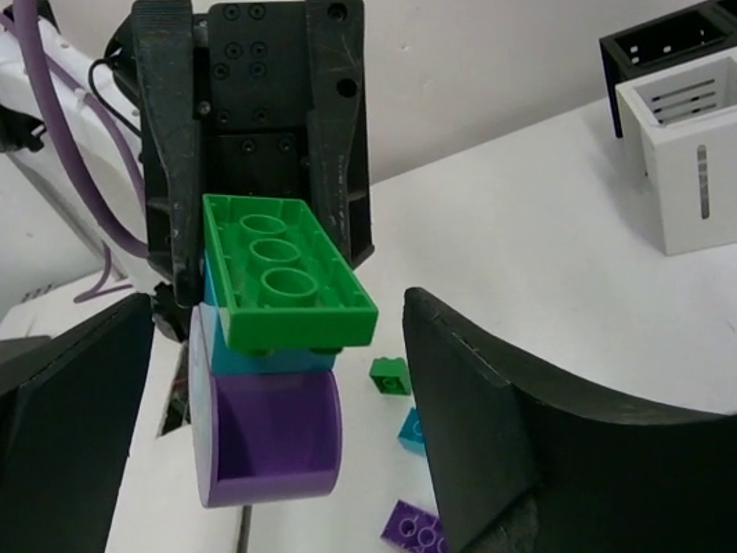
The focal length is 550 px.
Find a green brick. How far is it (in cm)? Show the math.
Position in the image: (289, 293)
Endpoints: (213, 274), (351, 271)
Span in pixels = sqrt((351 - 213)^2 + (274 - 271)^2) = 138 px
True span ≈ 3.2 cm
Distance from the camera = focal length * true span / span in pixels = 550 * 3.2 / 138 = 12.8 cm
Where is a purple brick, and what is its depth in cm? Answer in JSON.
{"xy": [412, 528], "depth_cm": 40.5}
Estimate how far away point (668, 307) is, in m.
0.46
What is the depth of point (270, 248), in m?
0.14
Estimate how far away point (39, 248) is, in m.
1.08
